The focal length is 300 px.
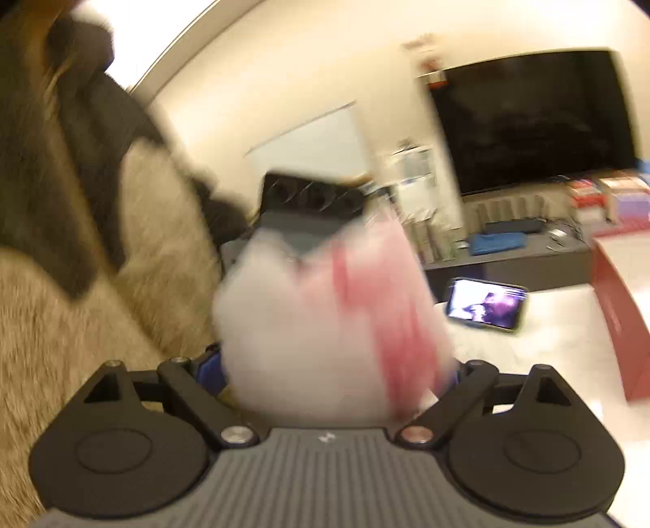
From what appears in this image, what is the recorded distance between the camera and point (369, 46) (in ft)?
4.57

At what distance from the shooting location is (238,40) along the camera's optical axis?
1.67 m

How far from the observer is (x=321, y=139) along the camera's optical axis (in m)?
1.85

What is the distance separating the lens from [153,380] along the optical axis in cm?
8.0

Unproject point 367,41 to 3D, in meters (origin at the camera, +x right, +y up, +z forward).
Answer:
(0.251, 1.383, 1.378)

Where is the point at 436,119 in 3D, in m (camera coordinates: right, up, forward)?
(0.622, 0.880, 1.457)

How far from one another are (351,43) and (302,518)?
2002 mm

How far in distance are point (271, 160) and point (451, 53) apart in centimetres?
143.6

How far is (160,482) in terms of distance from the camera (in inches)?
1.46

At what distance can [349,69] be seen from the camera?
1.52 m

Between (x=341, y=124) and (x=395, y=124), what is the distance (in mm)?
353

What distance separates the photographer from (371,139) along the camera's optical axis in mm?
1687

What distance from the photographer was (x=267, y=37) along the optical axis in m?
1.59

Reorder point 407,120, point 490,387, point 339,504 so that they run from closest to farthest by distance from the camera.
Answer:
point 339,504, point 490,387, point 407,120

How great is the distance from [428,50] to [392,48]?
214 mm

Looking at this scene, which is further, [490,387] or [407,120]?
[407,120]

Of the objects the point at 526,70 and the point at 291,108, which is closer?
the point at 526,70

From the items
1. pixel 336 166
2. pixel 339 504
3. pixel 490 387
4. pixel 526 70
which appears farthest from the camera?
pixel 336 166

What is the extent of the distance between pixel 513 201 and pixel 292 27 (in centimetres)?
177.7

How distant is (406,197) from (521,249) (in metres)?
0.71

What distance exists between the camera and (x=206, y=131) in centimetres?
218.3

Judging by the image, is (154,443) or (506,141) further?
(506,141)

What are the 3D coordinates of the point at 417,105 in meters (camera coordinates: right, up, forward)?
(0.520, 0.967, 1.467)
